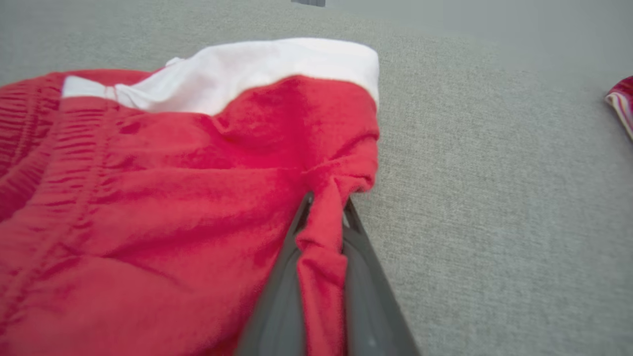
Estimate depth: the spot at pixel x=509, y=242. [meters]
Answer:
0.119
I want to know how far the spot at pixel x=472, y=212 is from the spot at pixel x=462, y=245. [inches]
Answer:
0.8
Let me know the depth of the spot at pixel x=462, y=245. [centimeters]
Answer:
11.7
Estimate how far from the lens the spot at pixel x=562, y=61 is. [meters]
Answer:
0.224
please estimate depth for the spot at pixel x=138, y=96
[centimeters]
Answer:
13.1
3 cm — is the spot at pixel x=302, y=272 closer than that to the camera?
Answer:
nope
